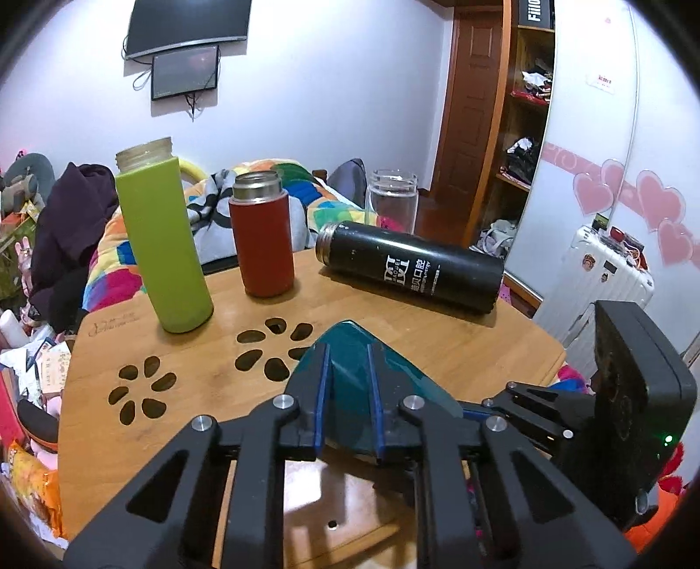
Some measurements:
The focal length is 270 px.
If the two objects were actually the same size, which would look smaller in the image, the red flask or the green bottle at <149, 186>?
the red flask

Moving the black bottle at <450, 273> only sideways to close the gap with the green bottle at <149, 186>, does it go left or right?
left

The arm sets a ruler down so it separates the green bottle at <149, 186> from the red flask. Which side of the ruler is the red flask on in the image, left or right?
right

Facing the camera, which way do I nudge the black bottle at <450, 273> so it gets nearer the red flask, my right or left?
right

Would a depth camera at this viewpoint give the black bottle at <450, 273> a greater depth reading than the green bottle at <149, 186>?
yes

